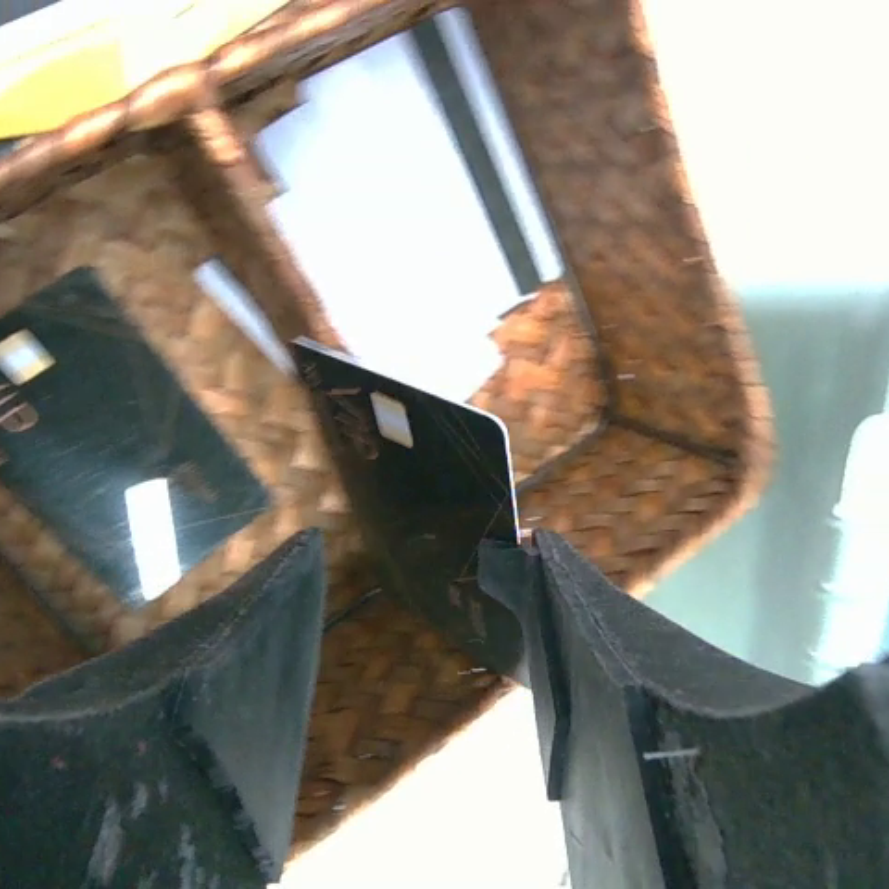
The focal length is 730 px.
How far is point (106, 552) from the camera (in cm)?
20.7
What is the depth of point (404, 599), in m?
0.229
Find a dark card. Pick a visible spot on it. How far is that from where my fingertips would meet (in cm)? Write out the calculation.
Where the fingertips would meet: at (427, 545), depth ~ 14.9 cm
Dark card: at (56, 397), depth ~ 19.1 cm
Forward = object depth - fingertip depth = 19.1 - 14.9 = 4.2 cm
Right of the fingertips ~ -10.0 cm
Down from the fingertips ~ -3.3 cm
Distance = sqrt(forward**2 + right**2 + down**2) = sqrt(4.2**2 + (-10.0)**2 + (-3.3)**2) = 11.3 cm
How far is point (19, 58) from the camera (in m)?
0.163
